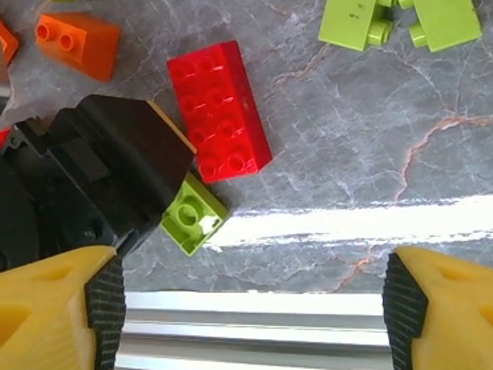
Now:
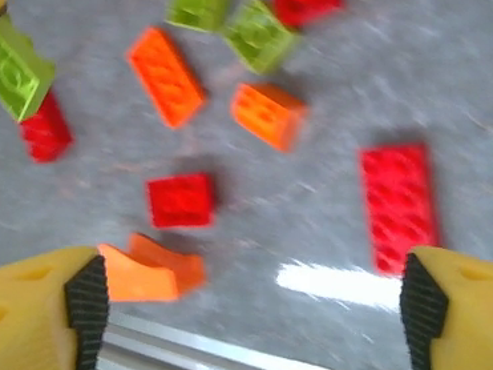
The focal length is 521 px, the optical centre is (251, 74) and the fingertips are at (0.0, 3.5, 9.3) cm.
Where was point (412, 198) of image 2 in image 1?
[228, 100]
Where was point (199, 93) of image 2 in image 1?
[13, 39]
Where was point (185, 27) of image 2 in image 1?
out of view
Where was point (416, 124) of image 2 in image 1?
[222, 24]
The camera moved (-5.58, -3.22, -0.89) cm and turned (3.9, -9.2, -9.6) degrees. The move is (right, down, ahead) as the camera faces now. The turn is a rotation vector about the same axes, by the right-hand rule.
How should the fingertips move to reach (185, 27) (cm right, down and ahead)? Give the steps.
In image 1: out of view, so can't triangulate
Estimated depth ~ 32.6 cm
Right of the camera = (x - centre x) * depth / focal length = (185 - 251) * 32.6 / 521 = -4.1 cm
Down from the camera = (y - centre y) * depth / focal length = (27 - 74) * 32.6 / 521 = -2.9 cm
Offset = (right, down, depth) - fingertips = (-4.1, -2.9, 32.6) - (0.0, 3.5, 9.3) = (-4.1, -6.4, 23.3) cm
Between the fingers? no
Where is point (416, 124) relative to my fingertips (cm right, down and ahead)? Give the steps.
In image 1: (222, 24)
Lens distortion: small
With the camera's turn undone = (222, 24) rotated by (-3.9, 9.2, 9.6) degrees = (311, 62)
Shift in x = 311 - 416 = -105 px
Pixels from centre = 311 - 251 = 60 px
Depth = (focal length * move right - pixels from centre * move ahead) / shift = (521 * (-5.58) - 60 * (-0.89)) / (-105) = (-2907.18 - (-53.4)) / (-105) = -2853.78 / (-105) = 27.2 cm
Right of the camera = (x - centre x) * depth / focal length = (416 - 251) * 27.2 / 521 = 8.6 cm
Down from the camera = (y - centre y) * depth / focal length = (124 - 74) * 27.2 / 521 = 2.6 cm
Offset = (right, down, depth) - fingertips = (8.6, 2.6, 27.2) - (0.0, 3.5, 9.3) = (8.6, -0.9, 17.9) cm
Between the fingers? no
